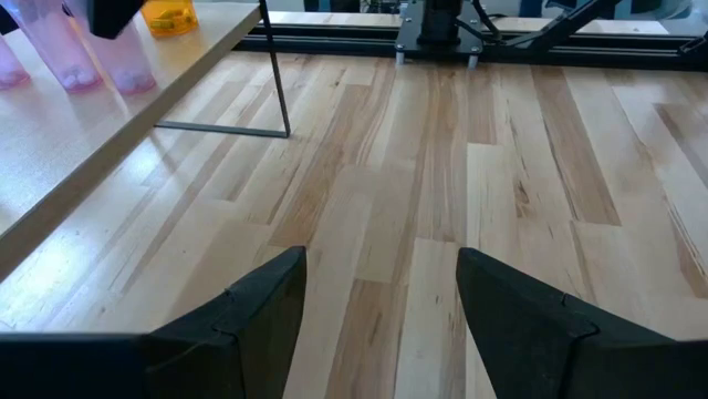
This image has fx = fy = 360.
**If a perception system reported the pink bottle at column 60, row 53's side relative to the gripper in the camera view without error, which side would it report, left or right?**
left

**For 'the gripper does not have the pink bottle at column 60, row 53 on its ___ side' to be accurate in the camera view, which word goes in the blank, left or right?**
right

